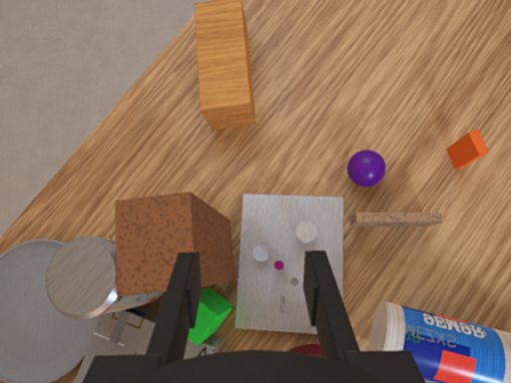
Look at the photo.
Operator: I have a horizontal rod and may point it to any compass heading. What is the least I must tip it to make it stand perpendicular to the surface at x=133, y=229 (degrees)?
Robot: 90°
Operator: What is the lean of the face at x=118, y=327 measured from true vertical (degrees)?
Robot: 90°
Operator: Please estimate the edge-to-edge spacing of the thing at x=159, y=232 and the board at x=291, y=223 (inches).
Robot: 0.2 in
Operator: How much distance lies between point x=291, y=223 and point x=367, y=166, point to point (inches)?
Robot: 3.9 in
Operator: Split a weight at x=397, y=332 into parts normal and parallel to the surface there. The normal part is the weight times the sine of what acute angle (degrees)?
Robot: 75°
